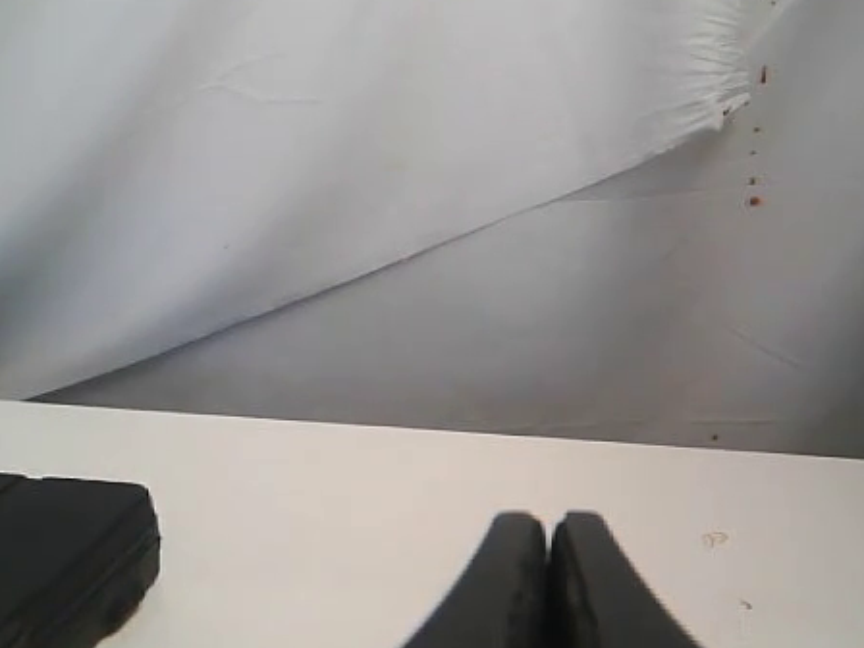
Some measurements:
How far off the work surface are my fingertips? 240 mm
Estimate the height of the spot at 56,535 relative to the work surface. 56 mm
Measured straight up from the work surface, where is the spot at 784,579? 0 mm
